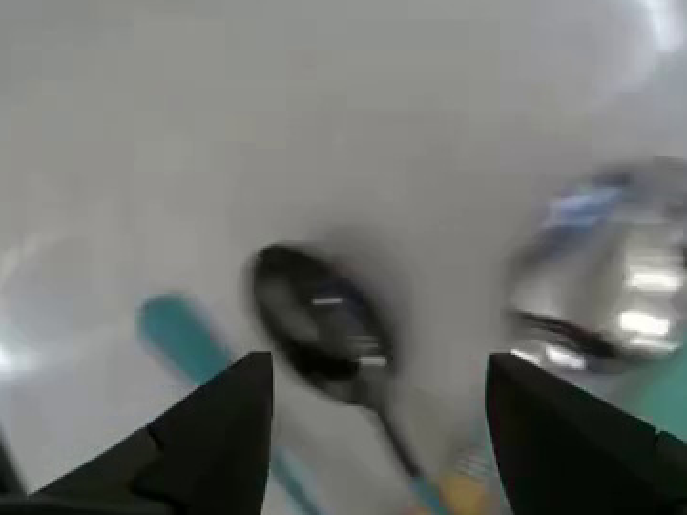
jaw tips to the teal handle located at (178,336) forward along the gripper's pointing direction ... 9.2 cm
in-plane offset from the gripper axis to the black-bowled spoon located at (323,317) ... left: 1.1 cm, then down: 2.5 cm
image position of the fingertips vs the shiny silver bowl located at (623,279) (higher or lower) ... lower
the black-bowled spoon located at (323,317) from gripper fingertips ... 8.4 cm
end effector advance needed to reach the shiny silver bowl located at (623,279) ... 6.1 cm
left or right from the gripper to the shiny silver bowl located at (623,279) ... right
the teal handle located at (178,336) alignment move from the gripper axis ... left: 6.0 cm, then down: 3.8 cm
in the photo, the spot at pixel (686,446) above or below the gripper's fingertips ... below
